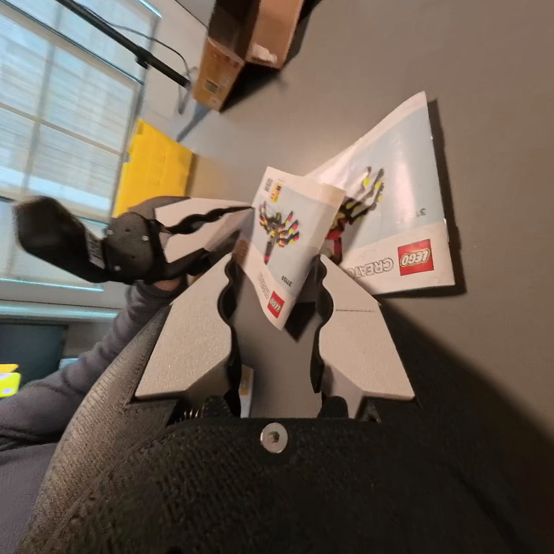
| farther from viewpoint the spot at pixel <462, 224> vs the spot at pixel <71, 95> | The spot at pixel <71, 95>. |
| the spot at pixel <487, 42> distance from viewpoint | 10.8 centimetres. |
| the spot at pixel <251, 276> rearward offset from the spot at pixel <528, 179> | 13.8 centimetres. |
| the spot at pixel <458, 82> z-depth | 11.4 centimetres. |
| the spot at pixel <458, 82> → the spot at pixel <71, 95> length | 330.9 centimetres. |
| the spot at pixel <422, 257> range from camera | 11.0 centimetres. |
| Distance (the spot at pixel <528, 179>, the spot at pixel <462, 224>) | 2.4 centimetres. |
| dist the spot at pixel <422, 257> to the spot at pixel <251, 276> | 15.1 centimetres. |
